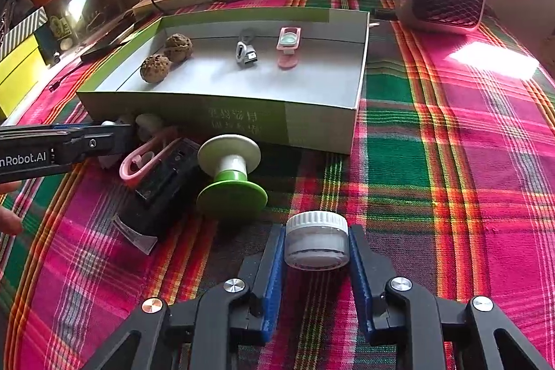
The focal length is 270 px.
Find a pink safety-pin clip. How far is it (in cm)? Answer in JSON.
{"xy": [139, 162], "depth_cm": 14.3}
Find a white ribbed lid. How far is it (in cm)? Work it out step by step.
Pixel: (309, 218)
Endpoints: (286, 222), (346, 222)
Size in the image = 346 - 286 = 60 px
Real size ≈ 2.5 cm
Distance = focal length × real size / size in the image = 270 × 2.5 / 60 = 11.2 cm
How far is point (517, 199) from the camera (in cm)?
13.6
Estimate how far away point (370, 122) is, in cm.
17.9
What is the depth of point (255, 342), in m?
0.064
